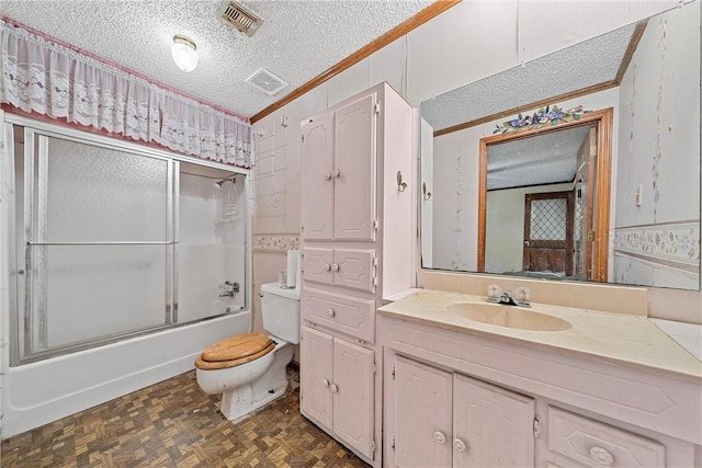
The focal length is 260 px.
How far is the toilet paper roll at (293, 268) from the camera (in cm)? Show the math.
Edge pixels: (292, 249), (291, 287)
Actual size ≈ 28.7 cm
Size in pixels = √((292 - 291)² + (287 - 249)²) = 38 px
Depth = focal length × actual size / size in pixels = 260 × 28.7 / 38 = 196.4 cm
